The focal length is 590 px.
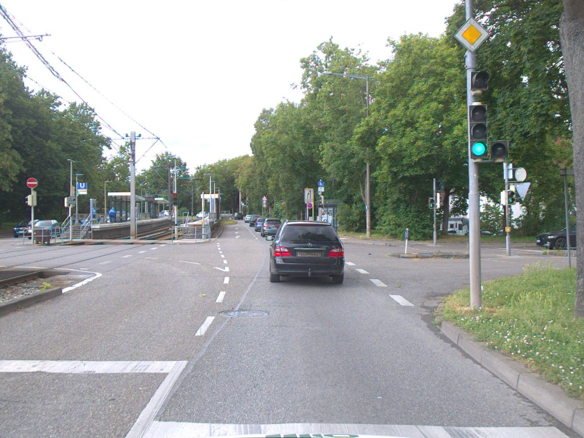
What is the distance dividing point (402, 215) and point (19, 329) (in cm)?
3277

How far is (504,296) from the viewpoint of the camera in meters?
10.5

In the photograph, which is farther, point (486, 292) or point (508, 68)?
point (508, 68)

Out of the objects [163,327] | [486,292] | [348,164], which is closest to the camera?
[163,327]

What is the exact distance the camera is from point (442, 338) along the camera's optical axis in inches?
311

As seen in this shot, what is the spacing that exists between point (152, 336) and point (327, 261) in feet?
19.4

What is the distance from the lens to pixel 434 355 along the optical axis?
6.85m

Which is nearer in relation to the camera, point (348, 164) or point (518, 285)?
point (518, 285)

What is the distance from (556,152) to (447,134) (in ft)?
22.8

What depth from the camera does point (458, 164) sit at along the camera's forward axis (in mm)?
36572

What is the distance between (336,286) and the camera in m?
13.8

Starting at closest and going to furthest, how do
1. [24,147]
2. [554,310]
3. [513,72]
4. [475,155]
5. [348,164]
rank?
[554,310]
[475,155]
[513,72]
[348,164]
[24,147]

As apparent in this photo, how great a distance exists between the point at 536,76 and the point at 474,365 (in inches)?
277

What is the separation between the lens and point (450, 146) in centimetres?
3480

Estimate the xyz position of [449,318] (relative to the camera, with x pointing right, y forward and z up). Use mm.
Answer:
(2267, 8519, -1356)

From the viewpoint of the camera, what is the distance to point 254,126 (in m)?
69.5

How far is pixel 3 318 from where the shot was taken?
29.3 feet

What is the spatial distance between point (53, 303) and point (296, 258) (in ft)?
16.7

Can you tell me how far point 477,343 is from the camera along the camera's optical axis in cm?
699

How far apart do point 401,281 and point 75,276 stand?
835cm

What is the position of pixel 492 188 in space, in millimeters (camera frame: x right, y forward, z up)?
(14577, 43132, 2143)

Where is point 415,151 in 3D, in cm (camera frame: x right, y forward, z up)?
(741, 3542, 386)

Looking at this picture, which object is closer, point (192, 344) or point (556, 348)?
point (556, 348)
